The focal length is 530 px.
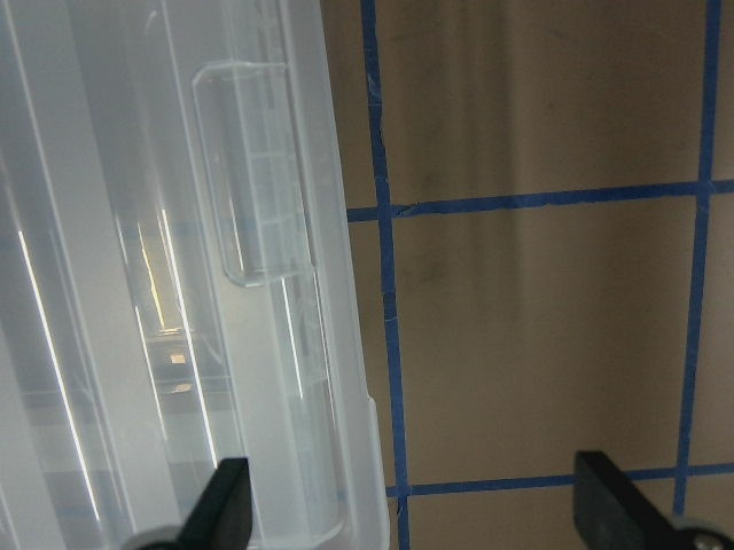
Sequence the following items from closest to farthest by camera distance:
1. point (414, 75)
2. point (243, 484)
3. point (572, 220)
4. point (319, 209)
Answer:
point (243, 484), point (319, 209), point (414, 75), point (572, 220)

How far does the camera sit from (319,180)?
0.213 meters

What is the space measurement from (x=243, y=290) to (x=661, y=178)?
31.4cm

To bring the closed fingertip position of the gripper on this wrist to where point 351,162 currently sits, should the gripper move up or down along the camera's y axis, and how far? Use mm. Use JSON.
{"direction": "up", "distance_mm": 140}

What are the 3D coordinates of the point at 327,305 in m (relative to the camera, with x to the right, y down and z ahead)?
(-0.018, 0.013, 0.223)

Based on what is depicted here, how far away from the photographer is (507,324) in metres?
0.422

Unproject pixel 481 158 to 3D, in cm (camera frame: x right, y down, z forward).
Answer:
(8.1, -8.5, 39.0)

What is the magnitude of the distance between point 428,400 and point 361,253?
135 millimetres

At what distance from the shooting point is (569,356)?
16.87 inches

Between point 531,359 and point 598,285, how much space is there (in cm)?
7.7

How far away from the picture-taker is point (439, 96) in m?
0.379

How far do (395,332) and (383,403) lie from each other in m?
0.064

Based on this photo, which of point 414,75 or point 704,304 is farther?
point 704,304

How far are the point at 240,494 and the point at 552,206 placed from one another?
0.331 metres

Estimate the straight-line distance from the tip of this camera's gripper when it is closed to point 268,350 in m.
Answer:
0.132

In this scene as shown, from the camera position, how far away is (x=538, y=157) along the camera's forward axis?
389 mm

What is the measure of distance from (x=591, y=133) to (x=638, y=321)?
15.3cm

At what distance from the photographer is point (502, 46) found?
371 millimetres

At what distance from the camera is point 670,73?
1.229 feet

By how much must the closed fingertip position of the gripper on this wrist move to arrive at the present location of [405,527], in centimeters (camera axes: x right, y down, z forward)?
(2.0, 16.5, 31.0)

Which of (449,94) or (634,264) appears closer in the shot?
(449,94)

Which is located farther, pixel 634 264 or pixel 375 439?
pixel 634 264

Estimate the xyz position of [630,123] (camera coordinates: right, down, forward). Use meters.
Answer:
(0.187, -0.109, 0.383)

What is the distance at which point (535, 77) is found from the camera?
1.232 feet

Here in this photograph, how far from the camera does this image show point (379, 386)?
0.436 metres

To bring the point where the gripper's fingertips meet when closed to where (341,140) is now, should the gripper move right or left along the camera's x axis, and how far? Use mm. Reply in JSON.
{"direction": "left", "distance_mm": 32}

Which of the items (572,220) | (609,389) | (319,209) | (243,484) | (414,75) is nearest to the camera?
(243,484)
